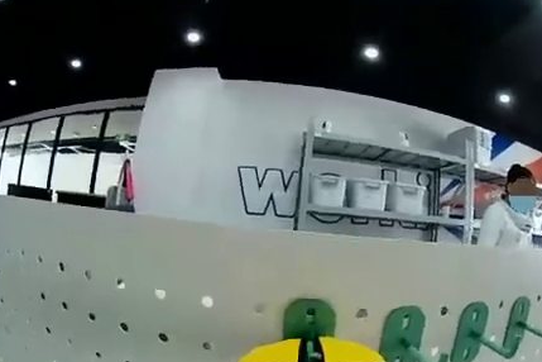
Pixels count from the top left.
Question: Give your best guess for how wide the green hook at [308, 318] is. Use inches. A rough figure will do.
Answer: 1 inch

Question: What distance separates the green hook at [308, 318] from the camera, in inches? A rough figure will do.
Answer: 5 inches

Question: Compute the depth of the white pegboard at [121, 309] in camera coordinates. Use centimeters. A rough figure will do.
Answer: 11 centimeters

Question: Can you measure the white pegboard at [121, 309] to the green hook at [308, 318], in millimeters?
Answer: 103 millimeters

